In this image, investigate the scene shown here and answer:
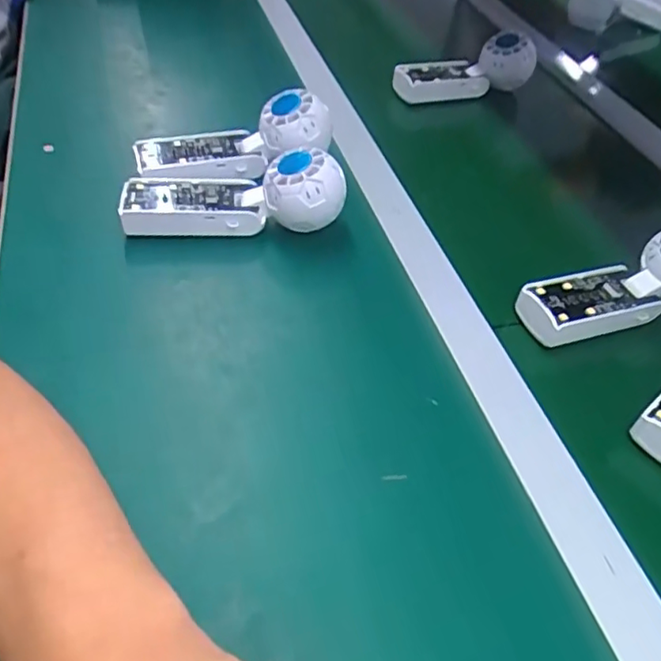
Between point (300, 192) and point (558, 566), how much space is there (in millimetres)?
297

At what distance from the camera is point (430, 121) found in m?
0.76

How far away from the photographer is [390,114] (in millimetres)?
714

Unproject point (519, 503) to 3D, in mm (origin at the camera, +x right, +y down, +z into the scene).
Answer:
(108, 99, 345)

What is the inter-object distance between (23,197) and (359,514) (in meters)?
0.99

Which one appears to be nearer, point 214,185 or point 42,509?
point 42,509

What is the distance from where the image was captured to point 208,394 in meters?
0.38

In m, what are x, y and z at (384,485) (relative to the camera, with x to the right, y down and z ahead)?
(0.031, 0.088, 0.342)

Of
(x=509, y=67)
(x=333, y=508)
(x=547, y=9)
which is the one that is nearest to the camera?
(x=333, y=508)

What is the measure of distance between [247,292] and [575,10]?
0.80 meters

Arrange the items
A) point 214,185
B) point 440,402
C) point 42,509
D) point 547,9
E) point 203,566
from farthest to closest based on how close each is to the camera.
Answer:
1. point 547,9
2. point 214,185
3. point 440,402
4. point 203,566
5. point 42,509

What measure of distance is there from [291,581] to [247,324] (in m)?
0.18

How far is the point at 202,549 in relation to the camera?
30.4cm

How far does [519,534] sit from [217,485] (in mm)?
170

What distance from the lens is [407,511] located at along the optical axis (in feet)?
1.10

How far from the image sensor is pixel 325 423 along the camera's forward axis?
36.6 cm

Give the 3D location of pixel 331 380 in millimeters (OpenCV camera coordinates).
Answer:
(1, 33, 388)

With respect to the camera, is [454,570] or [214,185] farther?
[214,185]

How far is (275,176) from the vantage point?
1.453 ft

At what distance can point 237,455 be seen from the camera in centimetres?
34.6

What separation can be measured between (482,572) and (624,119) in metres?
0.55

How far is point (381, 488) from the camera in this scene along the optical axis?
34.1 centimetres

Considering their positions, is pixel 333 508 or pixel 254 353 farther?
pixel 254 353
